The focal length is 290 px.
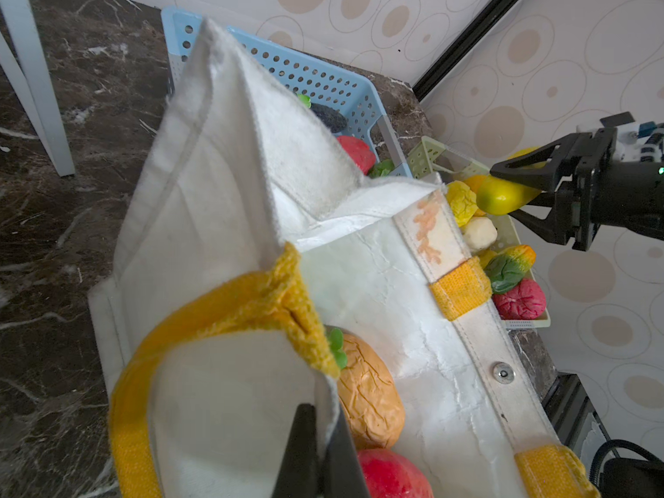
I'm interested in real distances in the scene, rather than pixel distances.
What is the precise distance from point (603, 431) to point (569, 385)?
9.9 centimetres

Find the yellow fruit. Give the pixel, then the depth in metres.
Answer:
(500, 195), 0.357 metres

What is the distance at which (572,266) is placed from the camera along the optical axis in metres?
0.638

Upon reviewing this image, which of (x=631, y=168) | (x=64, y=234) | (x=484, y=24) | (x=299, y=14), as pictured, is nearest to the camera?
(x=64, y=234)

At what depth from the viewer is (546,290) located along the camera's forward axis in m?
0.676

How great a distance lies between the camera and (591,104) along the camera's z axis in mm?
583

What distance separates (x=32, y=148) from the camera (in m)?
0.244

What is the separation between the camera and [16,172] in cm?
23.1

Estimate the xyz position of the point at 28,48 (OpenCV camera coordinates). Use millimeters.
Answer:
(-172, -106, 157)

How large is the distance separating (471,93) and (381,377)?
0.729m

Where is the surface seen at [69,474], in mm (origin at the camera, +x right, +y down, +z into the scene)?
(-178, 143, 184)

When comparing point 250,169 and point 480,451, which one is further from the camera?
point 480,451

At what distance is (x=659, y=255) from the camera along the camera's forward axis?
1.792ft

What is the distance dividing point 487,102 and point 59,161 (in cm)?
80.2

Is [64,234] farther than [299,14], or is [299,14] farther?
[299,14]

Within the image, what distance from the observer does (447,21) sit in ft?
2.161

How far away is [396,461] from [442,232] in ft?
0.506

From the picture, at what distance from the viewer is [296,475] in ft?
0.212
